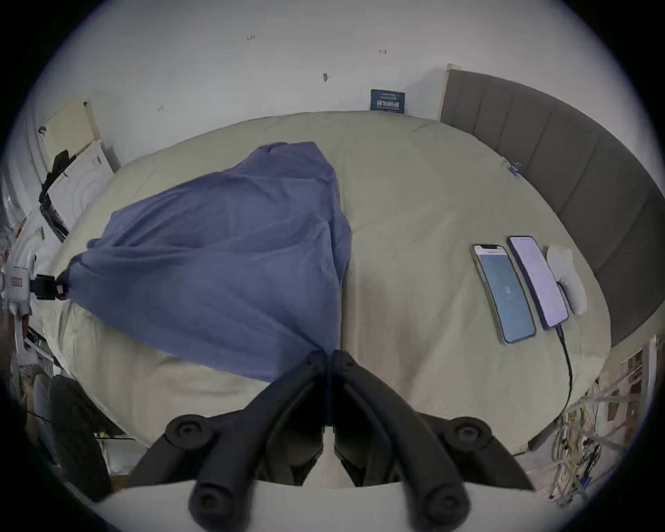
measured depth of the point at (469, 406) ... 12 cm.
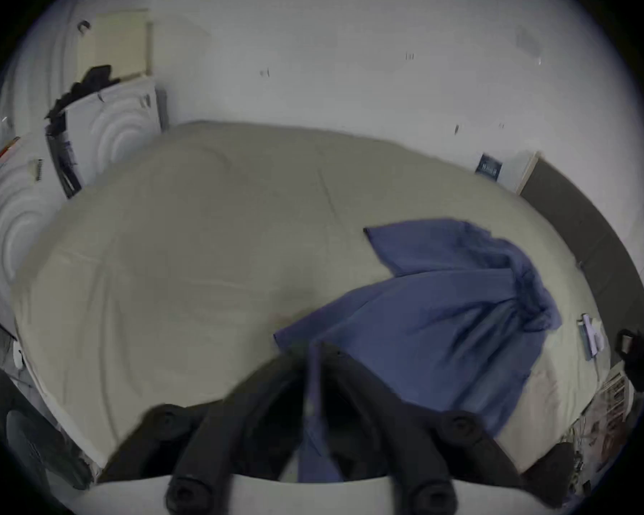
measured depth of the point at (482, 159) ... 82 cm.
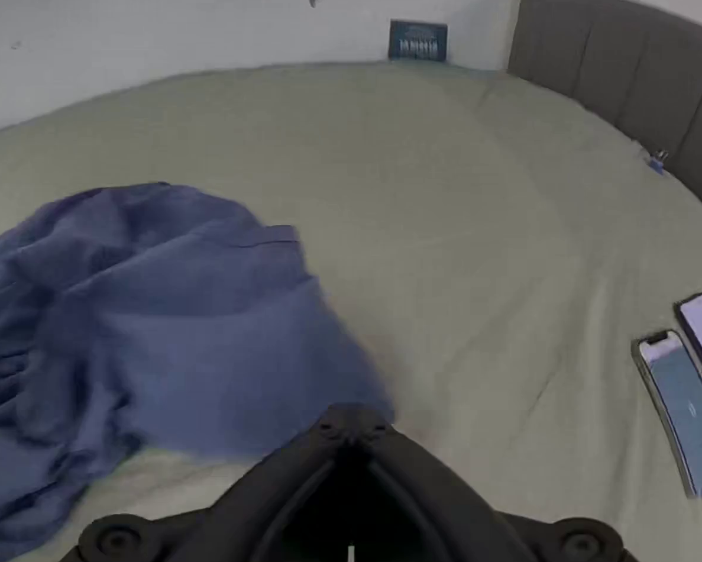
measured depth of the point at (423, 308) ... 21 cm.
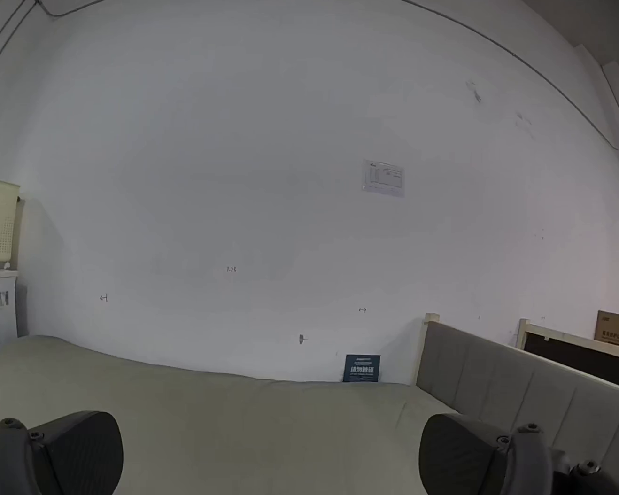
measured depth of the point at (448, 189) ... 132 cm.
